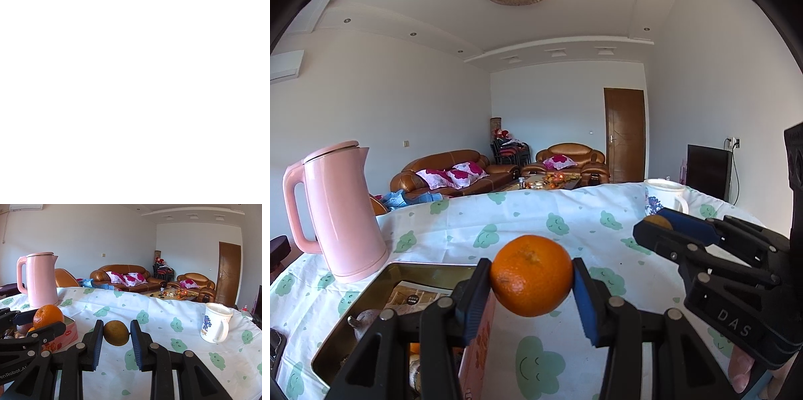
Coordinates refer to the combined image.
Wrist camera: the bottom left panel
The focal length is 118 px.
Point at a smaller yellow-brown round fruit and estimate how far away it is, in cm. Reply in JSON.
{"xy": [116, 332], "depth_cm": 10.8}
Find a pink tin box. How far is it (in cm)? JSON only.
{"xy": [68, 333], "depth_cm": 24.0}
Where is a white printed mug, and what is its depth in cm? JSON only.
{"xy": [214, 323], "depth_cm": 22.0}
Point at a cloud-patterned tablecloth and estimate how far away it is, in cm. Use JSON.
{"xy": [153, 314], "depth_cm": 38.8}
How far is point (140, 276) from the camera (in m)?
3.195
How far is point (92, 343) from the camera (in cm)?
8.0
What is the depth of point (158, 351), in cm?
7.0
